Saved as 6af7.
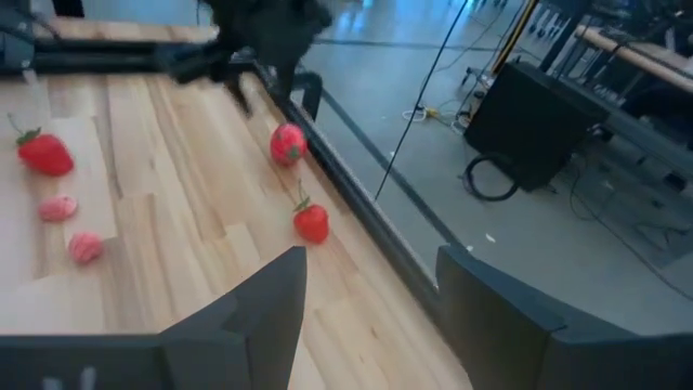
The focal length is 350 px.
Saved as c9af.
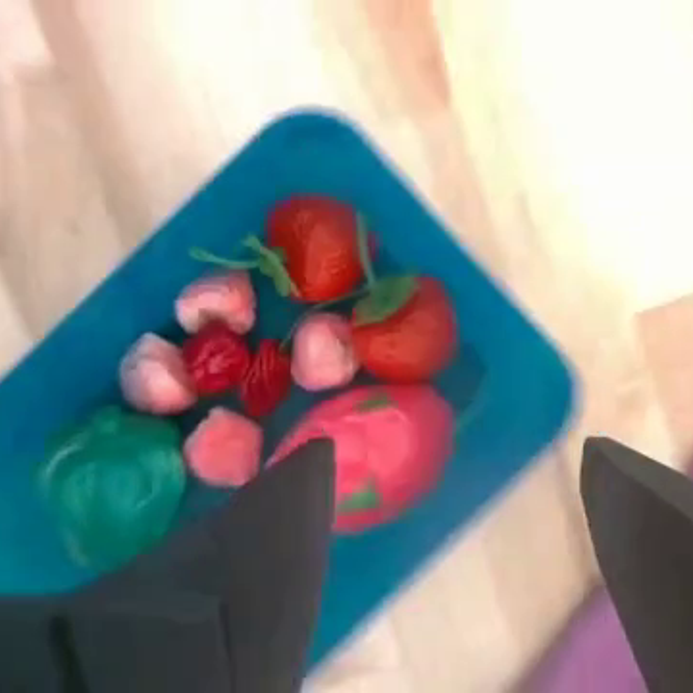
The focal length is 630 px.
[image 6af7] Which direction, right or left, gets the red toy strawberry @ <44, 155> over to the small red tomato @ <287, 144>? right
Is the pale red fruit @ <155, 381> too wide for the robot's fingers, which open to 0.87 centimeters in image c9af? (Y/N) Y
